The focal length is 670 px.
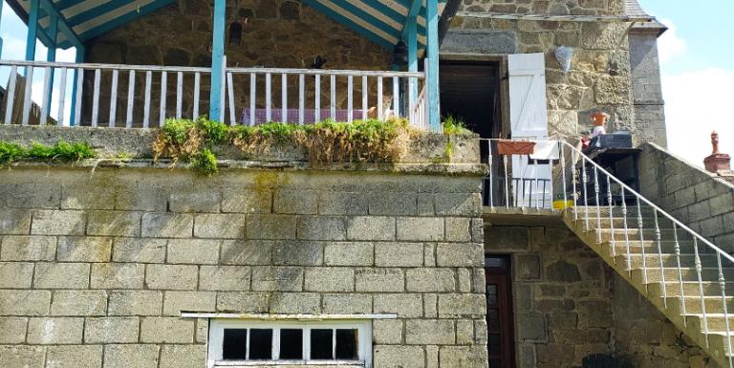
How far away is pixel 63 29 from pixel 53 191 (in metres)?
3.24

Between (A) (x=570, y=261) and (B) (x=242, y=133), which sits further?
(A) (x=570, y=261)

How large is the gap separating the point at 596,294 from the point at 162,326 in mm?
5669

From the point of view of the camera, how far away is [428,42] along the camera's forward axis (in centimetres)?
602

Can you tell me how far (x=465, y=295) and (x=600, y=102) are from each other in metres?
5.49

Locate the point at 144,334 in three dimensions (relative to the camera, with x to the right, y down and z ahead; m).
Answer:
(-1.64, 1.11, 4.93)

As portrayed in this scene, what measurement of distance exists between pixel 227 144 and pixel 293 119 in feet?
6.96

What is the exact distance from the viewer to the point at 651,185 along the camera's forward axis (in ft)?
27.0

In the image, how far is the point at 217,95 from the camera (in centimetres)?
556

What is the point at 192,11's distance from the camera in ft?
27.8

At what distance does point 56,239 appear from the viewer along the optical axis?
5047 millimetres

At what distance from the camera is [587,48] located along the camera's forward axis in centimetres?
976

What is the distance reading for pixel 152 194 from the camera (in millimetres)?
5195

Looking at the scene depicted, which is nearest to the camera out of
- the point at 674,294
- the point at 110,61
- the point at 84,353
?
the point at 84,353

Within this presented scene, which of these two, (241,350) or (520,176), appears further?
(520,176)

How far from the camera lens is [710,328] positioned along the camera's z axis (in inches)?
225

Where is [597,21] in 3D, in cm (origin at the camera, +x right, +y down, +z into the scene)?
(338, -238, 980)

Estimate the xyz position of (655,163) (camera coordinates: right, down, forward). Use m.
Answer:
(3.50, -0.24, 8.12)

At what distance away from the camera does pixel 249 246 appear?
5.13 meters

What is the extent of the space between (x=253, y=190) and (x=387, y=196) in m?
1.05

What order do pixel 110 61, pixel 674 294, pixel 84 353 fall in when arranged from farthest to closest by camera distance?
pixel 110 61
pixel 674 294
pixel 84 353

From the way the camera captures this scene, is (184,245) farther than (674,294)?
No

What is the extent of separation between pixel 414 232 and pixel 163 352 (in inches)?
81.9
